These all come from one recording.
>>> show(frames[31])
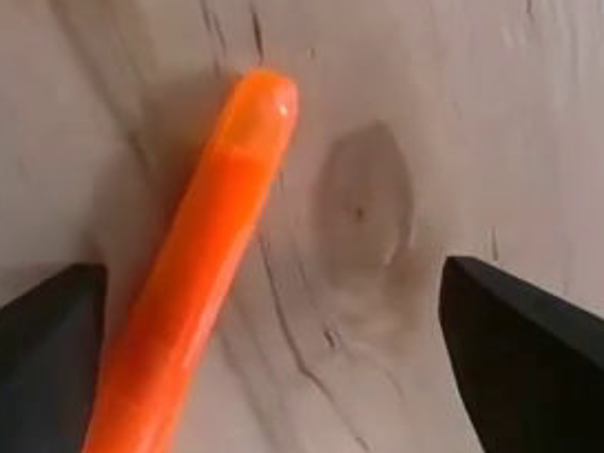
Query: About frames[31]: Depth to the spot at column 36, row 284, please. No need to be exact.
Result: around 9 cm
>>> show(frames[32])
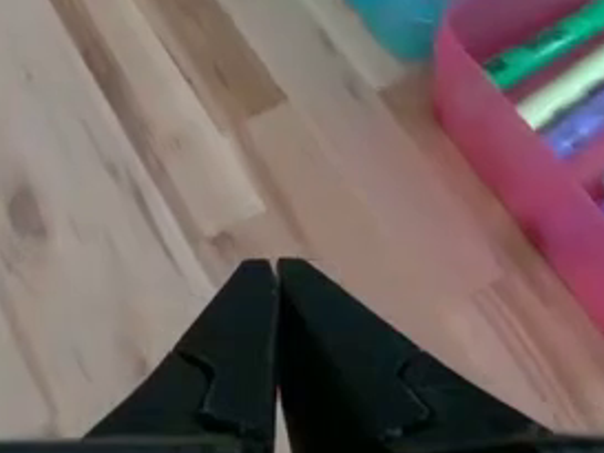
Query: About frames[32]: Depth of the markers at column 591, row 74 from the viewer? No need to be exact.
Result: around 40 cm
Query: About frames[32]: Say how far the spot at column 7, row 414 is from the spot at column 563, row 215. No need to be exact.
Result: around 27 cm
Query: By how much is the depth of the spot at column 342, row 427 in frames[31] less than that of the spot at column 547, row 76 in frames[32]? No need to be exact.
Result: 30 cm
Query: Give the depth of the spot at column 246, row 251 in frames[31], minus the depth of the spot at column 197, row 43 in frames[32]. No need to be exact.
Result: -32 cm
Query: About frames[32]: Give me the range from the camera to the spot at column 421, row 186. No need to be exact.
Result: around 38 cm
